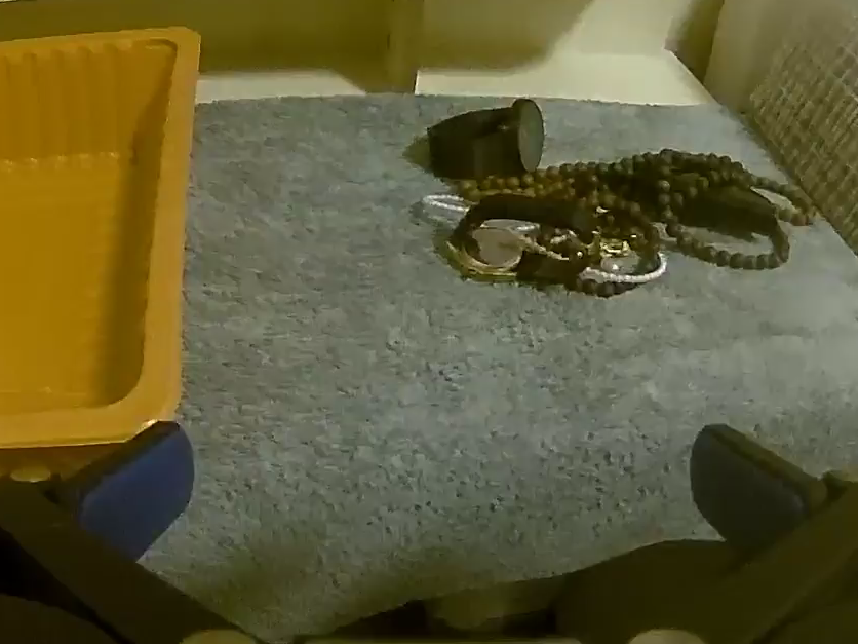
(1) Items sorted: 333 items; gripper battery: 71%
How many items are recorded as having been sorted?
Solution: 333 items
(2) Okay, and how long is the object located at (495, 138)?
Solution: 70 mm
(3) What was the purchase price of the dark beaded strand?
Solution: The price of the beaded strand cannot be determined from the photograph.
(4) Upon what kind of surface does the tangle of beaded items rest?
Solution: A grey-blue pile mat
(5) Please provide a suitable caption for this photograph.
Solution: A gripper faces a tangled pile of beaded jewellery beside an orange plastic tray.
